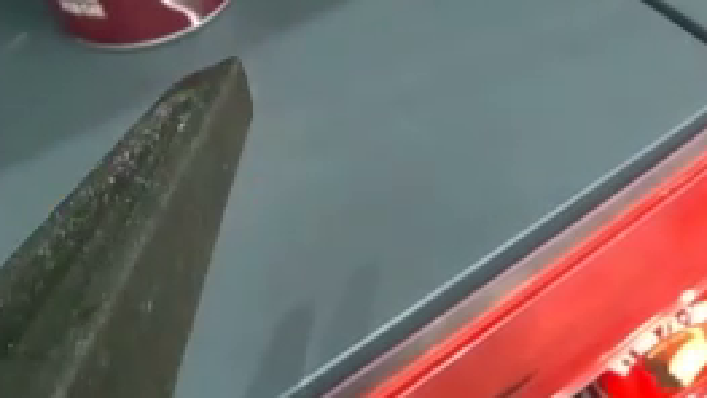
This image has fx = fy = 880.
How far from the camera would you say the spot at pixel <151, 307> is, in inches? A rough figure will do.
Along the camera's viewing axis, the spot at pixel <151, 307> is 4 in out.

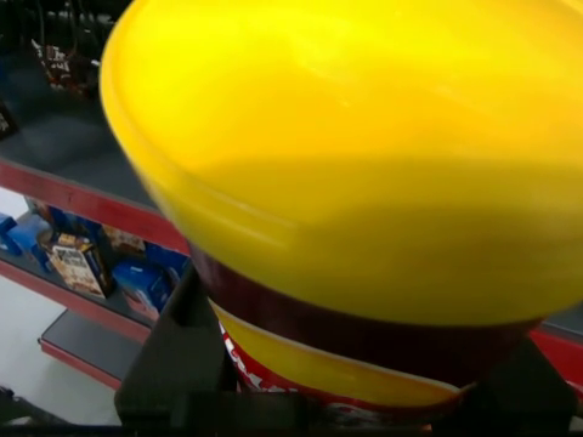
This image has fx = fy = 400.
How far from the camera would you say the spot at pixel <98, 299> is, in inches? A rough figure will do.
Along the camera's viewing axis, the spot at pixel <98, 299> is 34 in out.

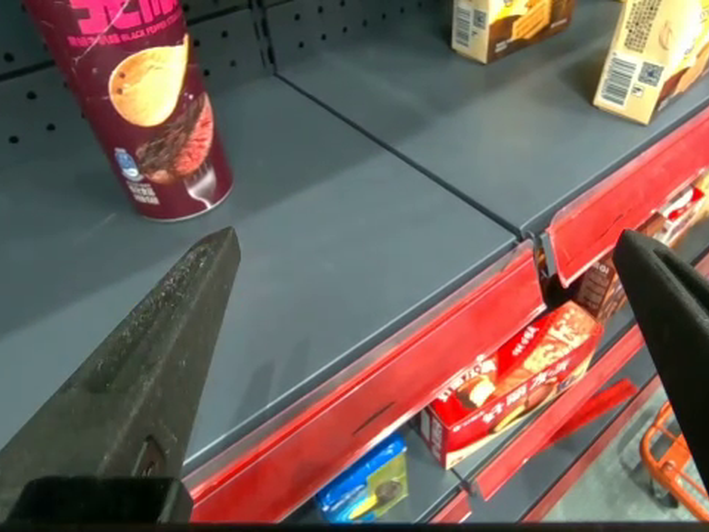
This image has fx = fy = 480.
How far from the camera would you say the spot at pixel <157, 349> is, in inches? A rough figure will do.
Along the camera's viewing axis, the spot at pixel <157, 349> is 4 in out.

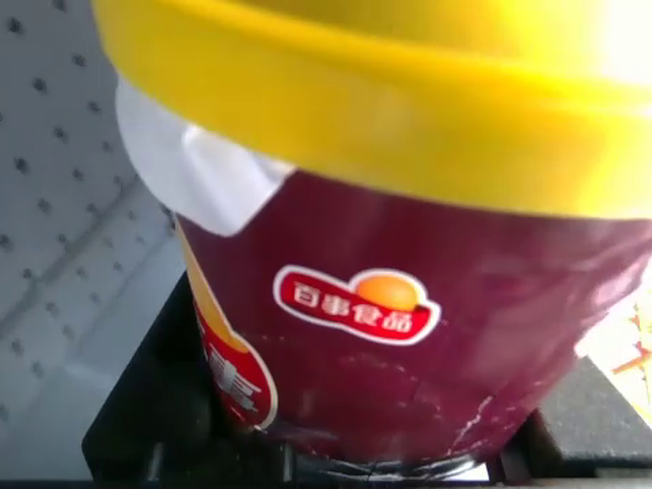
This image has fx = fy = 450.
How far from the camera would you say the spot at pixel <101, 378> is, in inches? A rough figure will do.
Along the camera's viewing axis, the spot at pixel <101, 378> is 10 in out.

